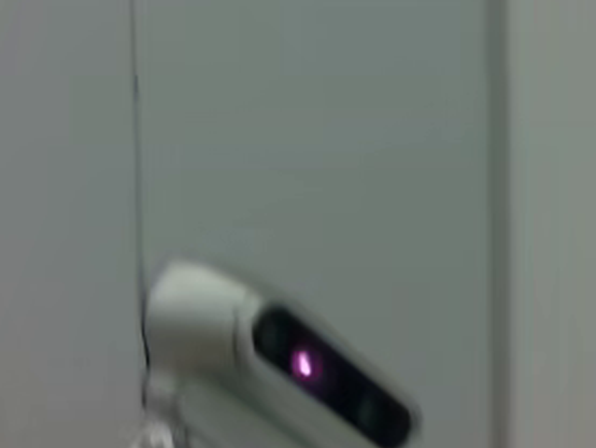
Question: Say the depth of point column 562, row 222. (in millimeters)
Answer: Around 1041 millimeters

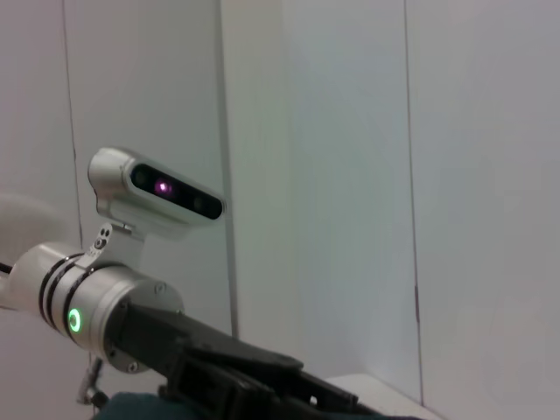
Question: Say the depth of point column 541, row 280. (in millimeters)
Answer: Around 462 millimeters

